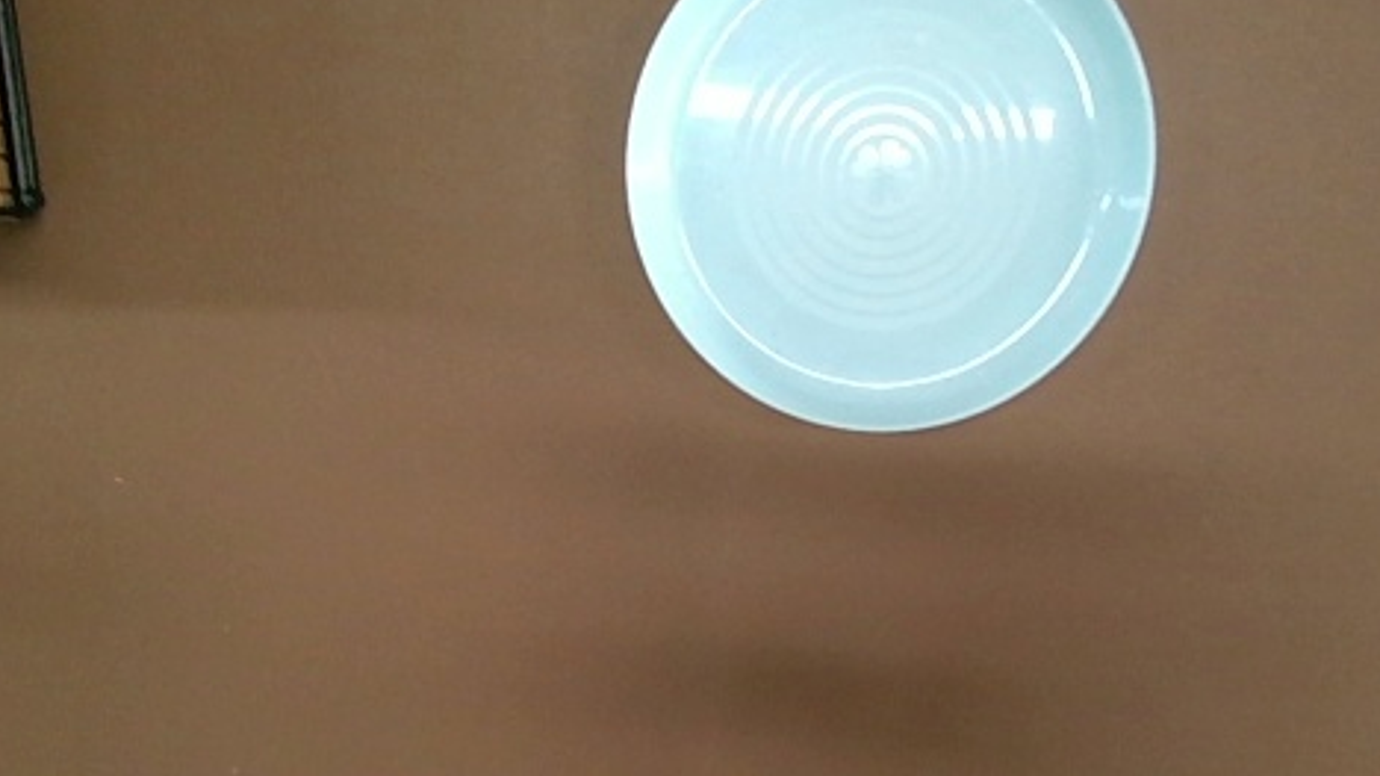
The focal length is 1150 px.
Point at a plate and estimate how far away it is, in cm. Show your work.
Pixel: (889, 157)
Endpoints: (626, 156), (1154, 156)
Size in the image = 1154 - 626 = 528 px
True size ≈ 18.7 cm
Depth = focal length · true size / size in the image = 1150 · 18.7 / 528 = 40.7 cm
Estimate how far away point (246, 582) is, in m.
0.49
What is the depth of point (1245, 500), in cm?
43.1
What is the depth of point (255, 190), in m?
0.45
